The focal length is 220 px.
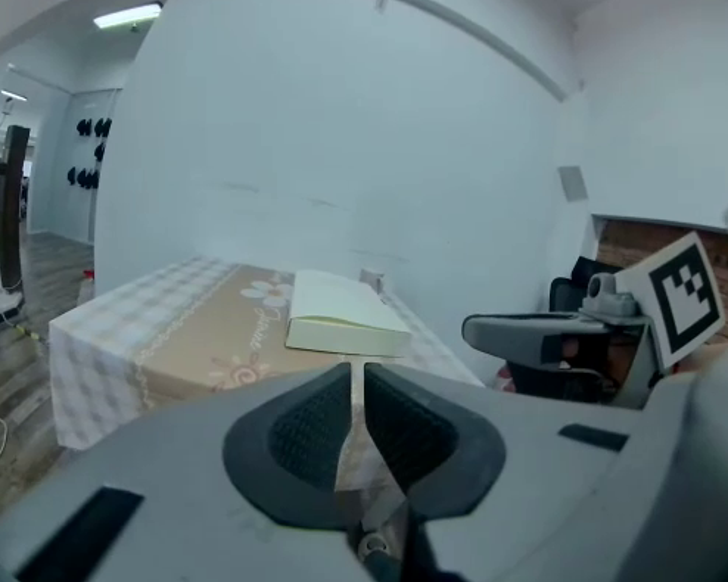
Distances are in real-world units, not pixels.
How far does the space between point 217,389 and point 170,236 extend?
77.6cm

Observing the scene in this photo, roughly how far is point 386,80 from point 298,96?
36.2 cm

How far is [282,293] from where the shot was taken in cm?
61.0

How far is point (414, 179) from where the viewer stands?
807 millimetres

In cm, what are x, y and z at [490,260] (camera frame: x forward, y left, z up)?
(101.0, -61.9, 13.8)

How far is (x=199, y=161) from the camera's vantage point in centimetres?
61.0

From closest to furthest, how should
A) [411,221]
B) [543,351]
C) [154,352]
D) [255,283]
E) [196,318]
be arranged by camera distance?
[543,351]
[154,352]
[196,318]
[255,283]
[411,221]

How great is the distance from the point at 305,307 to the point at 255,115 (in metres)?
0.74

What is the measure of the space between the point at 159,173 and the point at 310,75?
0.70 m

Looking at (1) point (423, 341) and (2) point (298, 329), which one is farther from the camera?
(1) point (423, 341)

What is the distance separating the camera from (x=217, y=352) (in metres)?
0.32

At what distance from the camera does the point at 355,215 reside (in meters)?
0.81

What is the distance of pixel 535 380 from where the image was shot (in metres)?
0.15

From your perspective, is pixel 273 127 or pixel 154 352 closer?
pixel 154 352

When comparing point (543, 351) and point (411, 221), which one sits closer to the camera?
point (543, 351)

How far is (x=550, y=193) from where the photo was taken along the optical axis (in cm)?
98.3

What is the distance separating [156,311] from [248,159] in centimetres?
60.6

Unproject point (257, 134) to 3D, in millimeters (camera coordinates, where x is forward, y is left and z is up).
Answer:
(628, 386, 557)

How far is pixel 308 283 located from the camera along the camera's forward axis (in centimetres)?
55.8

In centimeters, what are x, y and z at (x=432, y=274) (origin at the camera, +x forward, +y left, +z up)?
(96.1, -30.2, 6.8)

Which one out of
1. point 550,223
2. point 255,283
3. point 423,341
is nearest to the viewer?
point 423,341

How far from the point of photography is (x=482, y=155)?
0.83m

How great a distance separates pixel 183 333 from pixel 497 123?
4.518 feet
